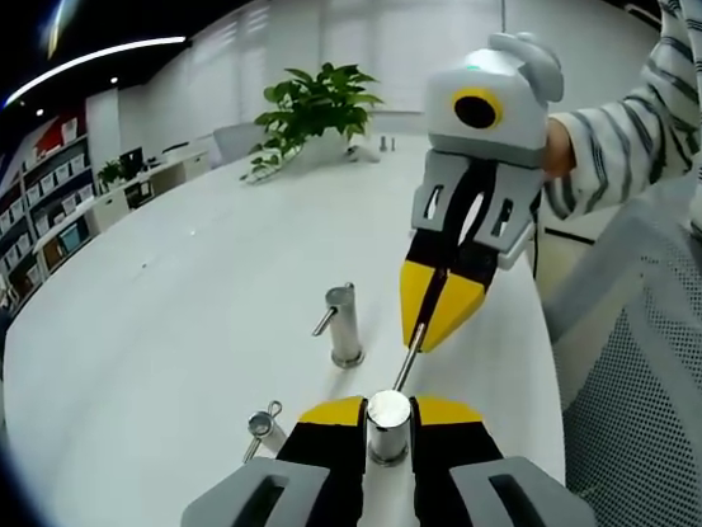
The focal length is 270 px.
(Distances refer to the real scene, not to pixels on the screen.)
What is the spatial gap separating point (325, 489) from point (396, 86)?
2.622 metres

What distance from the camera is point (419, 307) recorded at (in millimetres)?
145

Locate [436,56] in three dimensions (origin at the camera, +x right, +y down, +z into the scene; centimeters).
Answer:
(66.2, -183.0, 175.0)

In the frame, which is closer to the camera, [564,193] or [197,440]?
[197,440]

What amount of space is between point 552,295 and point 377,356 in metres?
0.204

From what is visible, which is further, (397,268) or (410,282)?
(397,268)

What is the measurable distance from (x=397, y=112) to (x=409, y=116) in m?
0.111

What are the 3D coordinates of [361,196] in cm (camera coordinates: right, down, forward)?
(1.9, -14.1, 55.2)

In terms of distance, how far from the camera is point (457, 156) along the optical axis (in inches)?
6.29

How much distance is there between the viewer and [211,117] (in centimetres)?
297.8

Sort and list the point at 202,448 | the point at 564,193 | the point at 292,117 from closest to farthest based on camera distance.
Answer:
the point at 202,448 < the point at 564,193 < the point at 292,117

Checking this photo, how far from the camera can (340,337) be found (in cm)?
18.7

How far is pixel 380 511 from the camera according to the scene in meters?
0.105

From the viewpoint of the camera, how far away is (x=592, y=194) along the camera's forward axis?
0.155 metres

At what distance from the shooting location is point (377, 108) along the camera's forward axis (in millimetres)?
2216

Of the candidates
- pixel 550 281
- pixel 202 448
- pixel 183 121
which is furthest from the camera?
pixel 183 121

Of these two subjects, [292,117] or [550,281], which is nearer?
[292,117]

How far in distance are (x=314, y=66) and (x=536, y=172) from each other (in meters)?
2.905

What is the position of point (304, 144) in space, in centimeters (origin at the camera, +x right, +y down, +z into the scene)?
(-15.5, -37.4, 78.1)

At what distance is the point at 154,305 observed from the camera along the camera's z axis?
0.934 feet

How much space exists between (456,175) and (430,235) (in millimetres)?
45

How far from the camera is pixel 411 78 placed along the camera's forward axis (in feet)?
6.378

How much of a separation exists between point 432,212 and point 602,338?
221 millimetres
